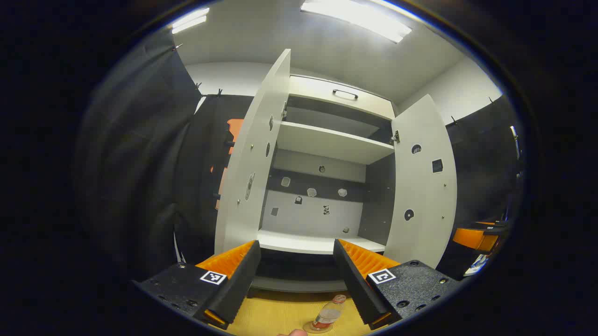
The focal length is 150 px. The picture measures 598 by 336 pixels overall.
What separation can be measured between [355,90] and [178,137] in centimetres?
108.5

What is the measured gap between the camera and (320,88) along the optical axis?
547mm

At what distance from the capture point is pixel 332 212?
0.689 m

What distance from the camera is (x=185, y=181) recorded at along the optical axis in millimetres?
761

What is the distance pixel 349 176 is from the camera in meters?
0.735

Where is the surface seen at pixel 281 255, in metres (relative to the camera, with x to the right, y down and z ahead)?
(-0.079, 0.457, 0.600)

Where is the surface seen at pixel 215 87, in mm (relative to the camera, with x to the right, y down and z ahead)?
(-860, -980, 1145)

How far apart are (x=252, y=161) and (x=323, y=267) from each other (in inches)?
27.33

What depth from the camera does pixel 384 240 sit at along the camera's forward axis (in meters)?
0.448

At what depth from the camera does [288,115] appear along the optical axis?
69.0 cm

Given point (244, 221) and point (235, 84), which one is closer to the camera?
point (244, 221)

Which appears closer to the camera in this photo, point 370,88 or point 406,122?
point 406,122

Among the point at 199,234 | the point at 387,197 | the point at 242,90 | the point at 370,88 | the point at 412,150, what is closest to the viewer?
the point at 412,150

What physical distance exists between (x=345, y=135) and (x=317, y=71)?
5.017 feet

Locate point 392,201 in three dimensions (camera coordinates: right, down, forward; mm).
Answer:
(361, 137, 477)

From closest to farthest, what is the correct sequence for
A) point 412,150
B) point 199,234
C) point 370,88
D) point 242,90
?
point 412,150, point 199,234, point 242,90, point 370,88

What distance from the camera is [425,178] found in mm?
329

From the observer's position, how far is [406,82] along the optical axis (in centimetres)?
108.0

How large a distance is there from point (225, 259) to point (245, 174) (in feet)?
0.487

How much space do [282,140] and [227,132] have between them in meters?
0.519

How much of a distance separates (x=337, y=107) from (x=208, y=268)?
0.667 m

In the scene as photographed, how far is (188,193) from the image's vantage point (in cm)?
75.9

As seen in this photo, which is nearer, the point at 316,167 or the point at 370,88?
the point at 316,167
